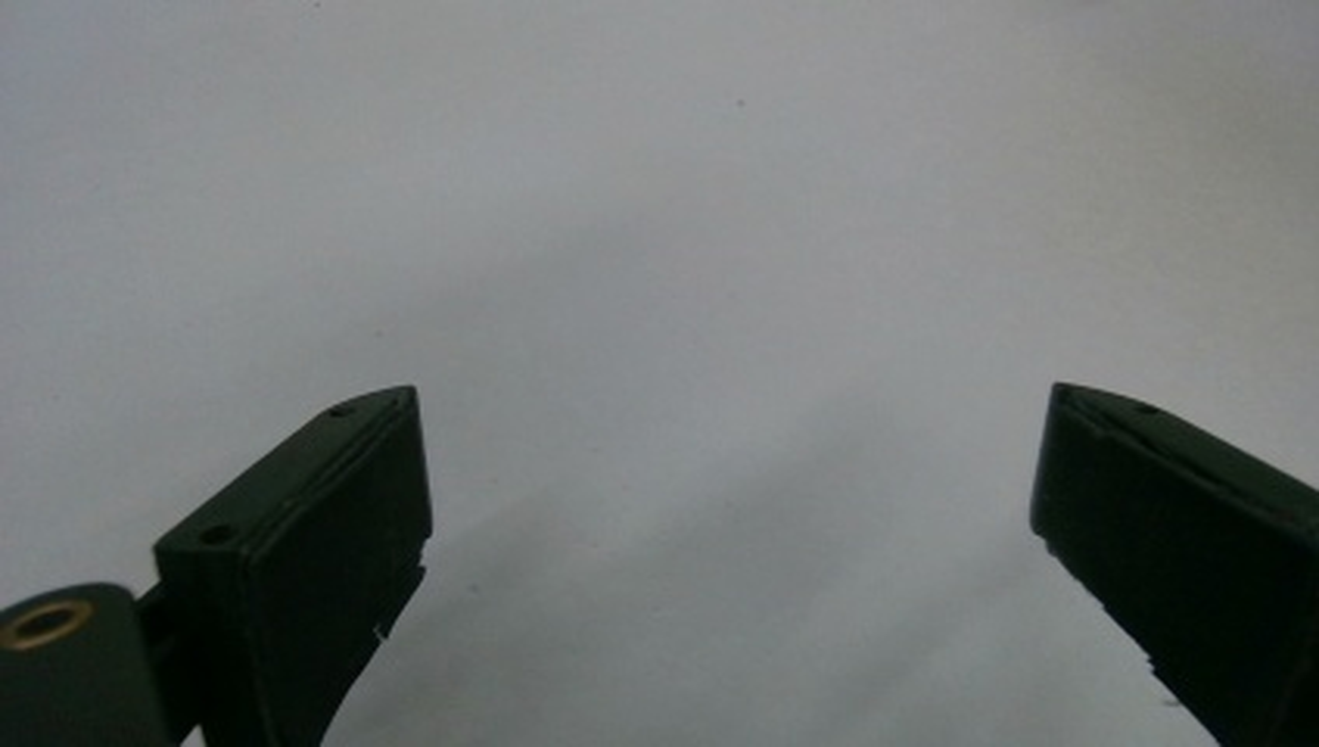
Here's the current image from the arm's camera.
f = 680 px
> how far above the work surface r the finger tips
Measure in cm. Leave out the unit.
2.1
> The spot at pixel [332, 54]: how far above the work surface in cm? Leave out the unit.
0.0
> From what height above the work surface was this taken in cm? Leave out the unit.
12.0
